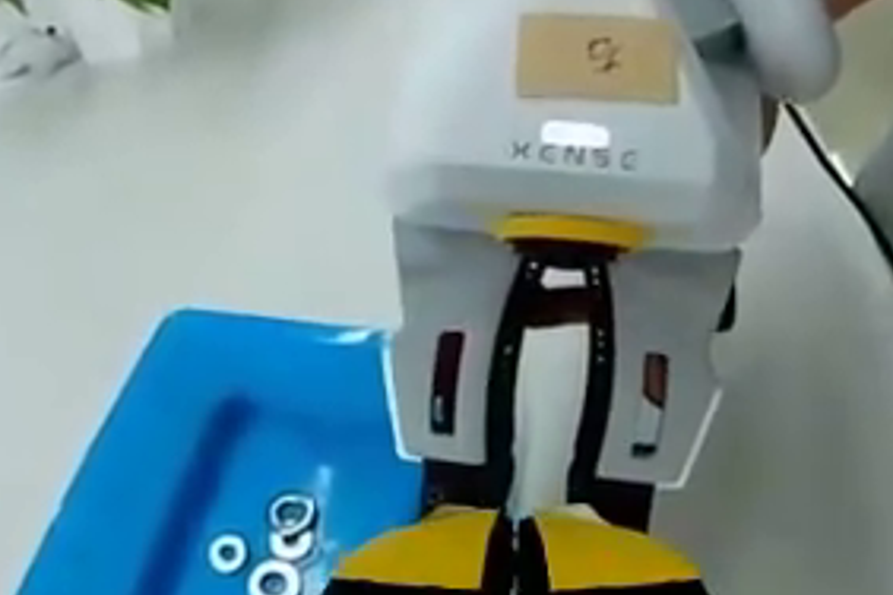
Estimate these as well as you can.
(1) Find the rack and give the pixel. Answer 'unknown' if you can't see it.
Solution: unknown
(2) Where in the image can you see the tan square label? Answer 'unknown' if you can't see it.
Solution: (600, 55)
